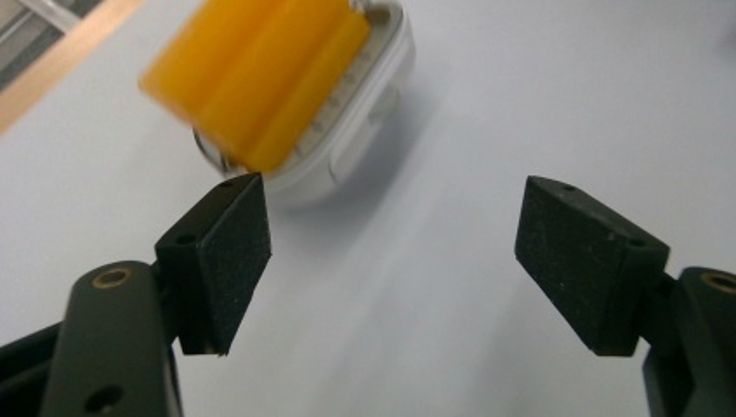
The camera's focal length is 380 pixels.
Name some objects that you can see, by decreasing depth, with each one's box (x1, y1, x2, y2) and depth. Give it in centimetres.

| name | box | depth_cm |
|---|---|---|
| white plastic container | [196, 2, 415, 207] | 18.9 |
| yellow block | [141, 0, 370, 172] | 17.3 |

